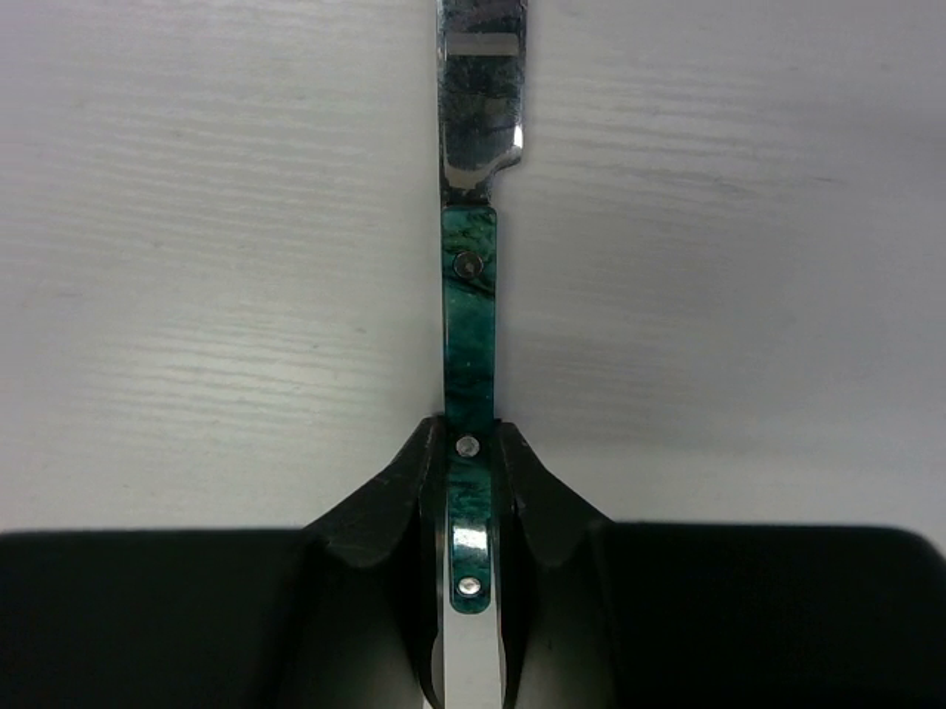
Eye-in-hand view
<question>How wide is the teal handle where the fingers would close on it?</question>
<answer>~11 millimetres.</answer>
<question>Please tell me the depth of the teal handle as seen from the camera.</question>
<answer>~126 millimetres.</answer>
